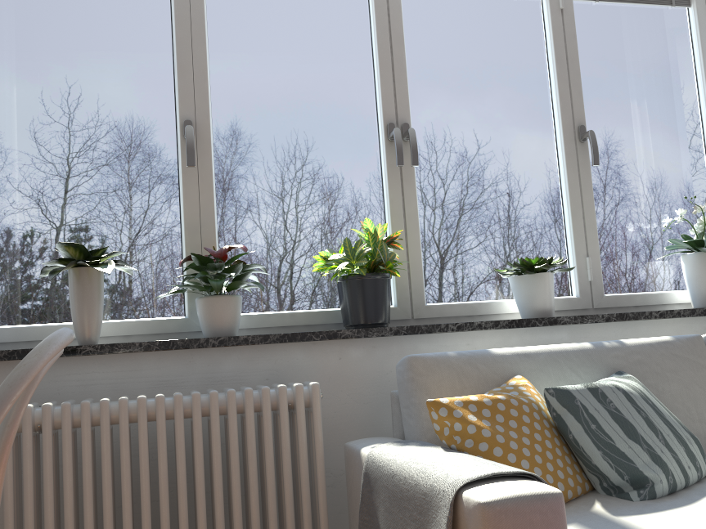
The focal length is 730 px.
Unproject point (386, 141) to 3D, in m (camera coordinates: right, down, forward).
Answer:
(0.13, -0.46, 2.75)

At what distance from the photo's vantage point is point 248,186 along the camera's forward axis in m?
2.63

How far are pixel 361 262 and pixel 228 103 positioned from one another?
804mm

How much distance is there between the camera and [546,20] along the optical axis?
3.04 metres

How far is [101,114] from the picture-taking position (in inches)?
99.3

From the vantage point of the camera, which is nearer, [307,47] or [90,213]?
[90,213]

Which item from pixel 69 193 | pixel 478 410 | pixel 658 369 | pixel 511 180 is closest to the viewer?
pixel 478 410

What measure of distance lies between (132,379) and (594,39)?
2328 millimetres

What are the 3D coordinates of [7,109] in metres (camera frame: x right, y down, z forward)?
(-1.17, -0.53, 2.44)

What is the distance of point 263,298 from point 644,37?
2018 mm

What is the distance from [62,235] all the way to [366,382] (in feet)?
3.74

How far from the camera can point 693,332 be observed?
2.75 metres

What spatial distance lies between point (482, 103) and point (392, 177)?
0.52 metres

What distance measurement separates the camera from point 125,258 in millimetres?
2481

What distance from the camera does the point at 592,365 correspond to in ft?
7.25

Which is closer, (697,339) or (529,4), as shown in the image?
(697,339)

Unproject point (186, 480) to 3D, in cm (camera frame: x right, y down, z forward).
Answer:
(-51, 66, 220)

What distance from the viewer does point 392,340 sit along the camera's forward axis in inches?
95.7

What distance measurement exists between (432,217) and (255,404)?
1090mm

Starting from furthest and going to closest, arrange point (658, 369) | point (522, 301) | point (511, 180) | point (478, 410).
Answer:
point (511, 180) → point (522, 301) → point (658, 369) → point (478, 410)

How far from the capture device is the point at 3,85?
8.04 ft

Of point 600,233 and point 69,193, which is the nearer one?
point 69,193

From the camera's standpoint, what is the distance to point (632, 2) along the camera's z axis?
3.17 meters
